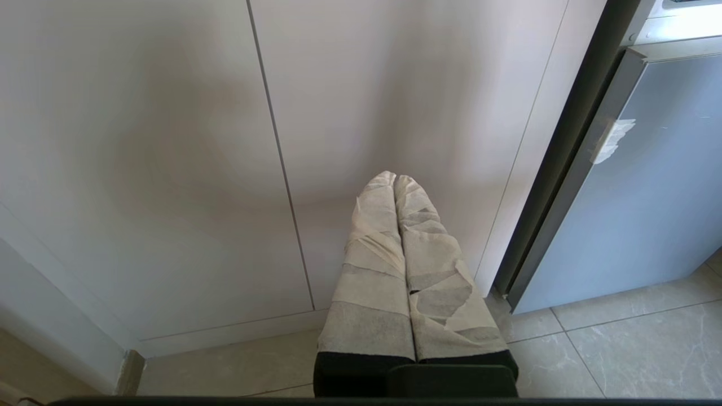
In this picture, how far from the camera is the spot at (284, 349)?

The spot at (284, 349) sits about 38.9 in away.

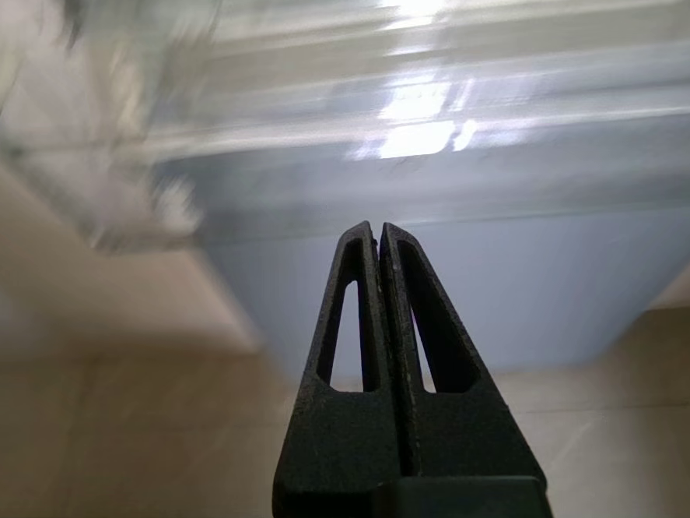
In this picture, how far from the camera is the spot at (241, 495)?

The spot at (241, 495) sits about 36.7 in away.

